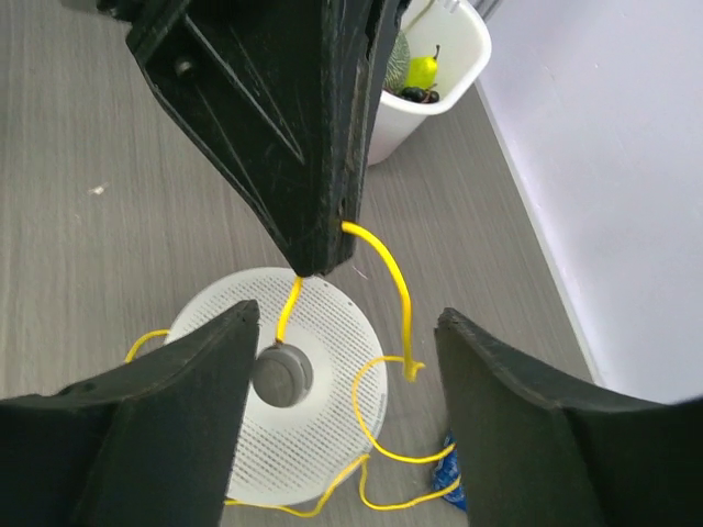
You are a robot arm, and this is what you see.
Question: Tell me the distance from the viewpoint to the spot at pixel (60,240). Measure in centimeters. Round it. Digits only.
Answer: 40

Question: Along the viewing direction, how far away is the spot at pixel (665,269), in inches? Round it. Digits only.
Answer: 22

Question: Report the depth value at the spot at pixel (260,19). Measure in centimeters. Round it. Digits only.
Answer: 11

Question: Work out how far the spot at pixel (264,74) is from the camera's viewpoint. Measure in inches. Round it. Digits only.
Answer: 5

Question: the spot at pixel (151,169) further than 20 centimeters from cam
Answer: yes

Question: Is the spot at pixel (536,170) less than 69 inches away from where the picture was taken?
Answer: yes

